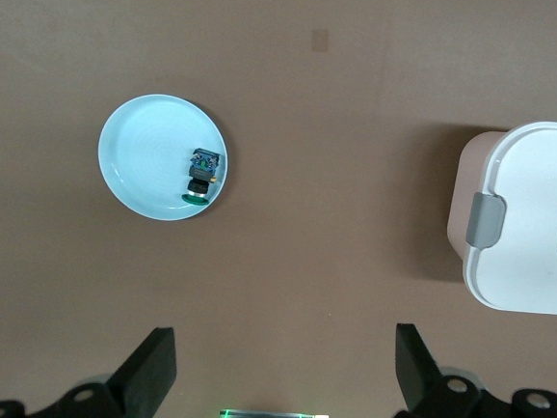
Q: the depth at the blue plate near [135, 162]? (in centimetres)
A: 55.1
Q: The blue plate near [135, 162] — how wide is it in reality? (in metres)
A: 0.184
